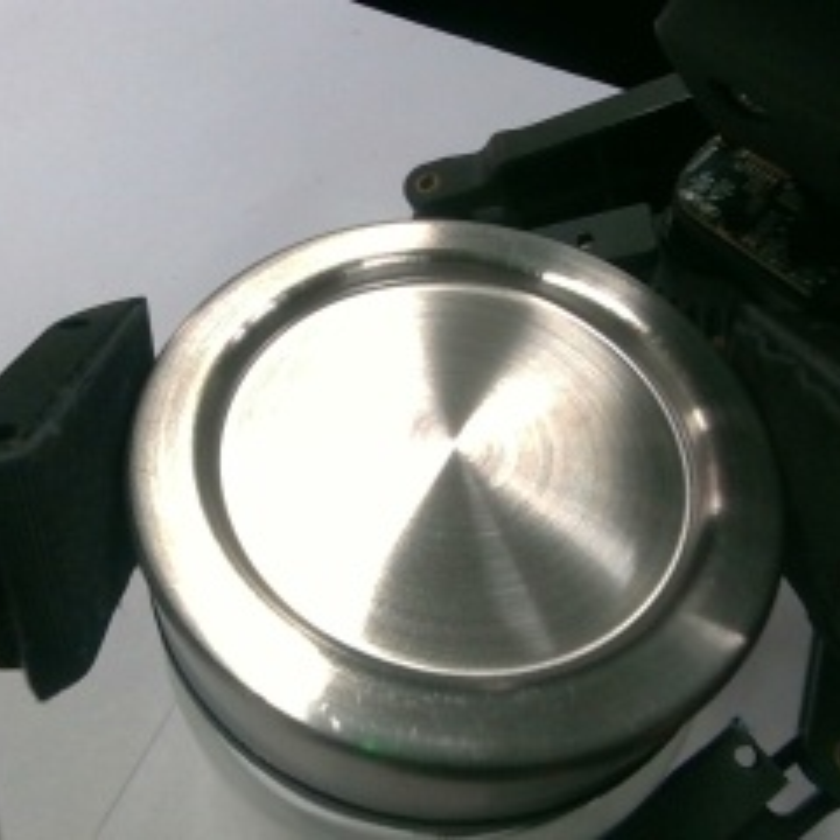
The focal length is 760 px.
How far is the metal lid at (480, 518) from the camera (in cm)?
7.9
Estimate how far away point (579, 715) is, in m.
0.07
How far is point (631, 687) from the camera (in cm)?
6.9
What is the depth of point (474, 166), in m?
0.14
